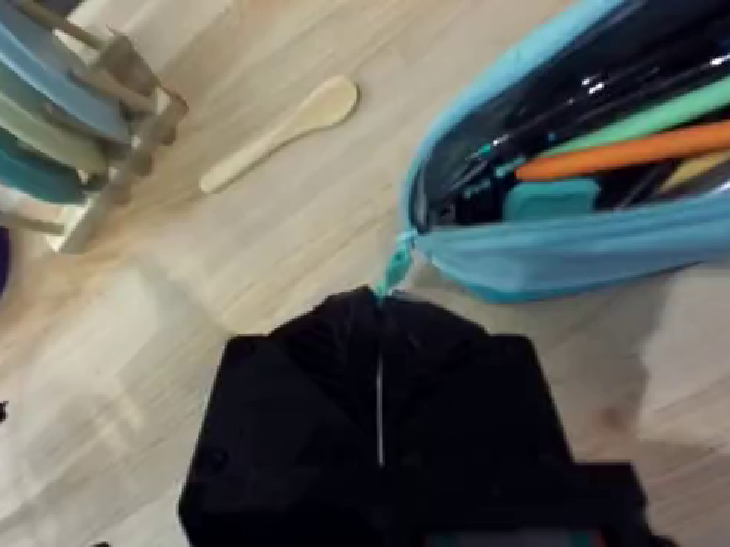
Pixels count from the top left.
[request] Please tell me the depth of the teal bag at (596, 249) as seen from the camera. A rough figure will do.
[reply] 197 mm from the camera.
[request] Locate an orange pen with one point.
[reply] (672, 137)
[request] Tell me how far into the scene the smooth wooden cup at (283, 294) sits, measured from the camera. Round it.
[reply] There isn't a smooth wooden cup in this view.
